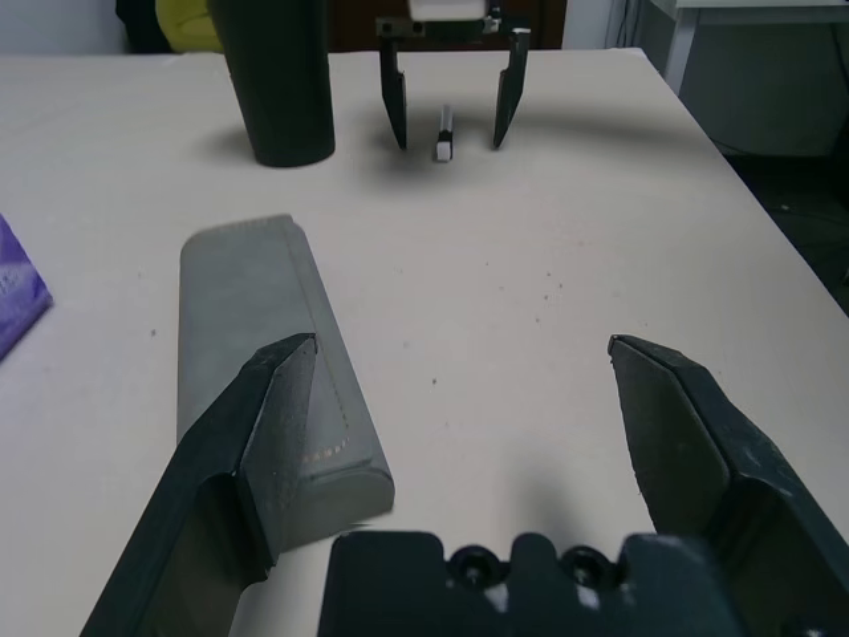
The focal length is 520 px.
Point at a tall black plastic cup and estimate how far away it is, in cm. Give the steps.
Pixel: (272, 39)
Edges: (234, 84), (328, 78)
Apparent size = sqrt((328 - 234)^2 + (84 - 78)^2) = 94 px
True size ≈ 6.2 cm
Distance from the camera = focal length * true size / apparent size = 520 * 6.2 / 94 = 34.3 cm
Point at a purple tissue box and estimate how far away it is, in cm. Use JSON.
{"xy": [24, 297], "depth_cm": 22.8}
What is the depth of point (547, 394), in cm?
19.0
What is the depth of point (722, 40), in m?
1.72
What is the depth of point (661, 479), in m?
0.10
